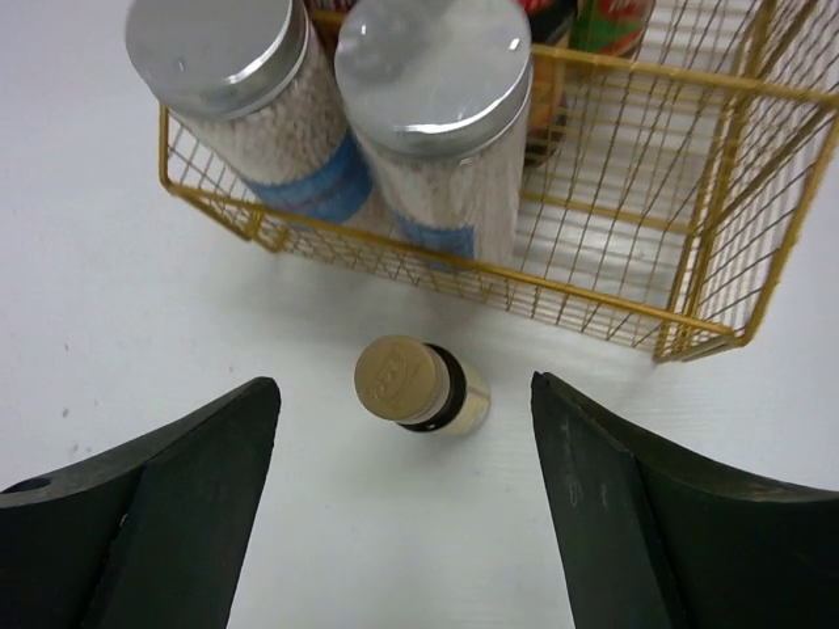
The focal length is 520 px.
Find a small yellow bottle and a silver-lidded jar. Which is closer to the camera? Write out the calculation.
Small yellow bottle: pixel (412, 383), depth ≈ 16.6 cm
Silver-lidded jar: pixel (435, 72), depth ≈ 14.4 cm
Depths: 14.4 < 16.6
Answer: silver-lidded jar
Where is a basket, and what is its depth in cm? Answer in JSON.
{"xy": [662, 215], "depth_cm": 30.8}
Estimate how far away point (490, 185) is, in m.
0.17
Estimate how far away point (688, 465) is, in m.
0.08
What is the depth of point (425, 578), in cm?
29.4
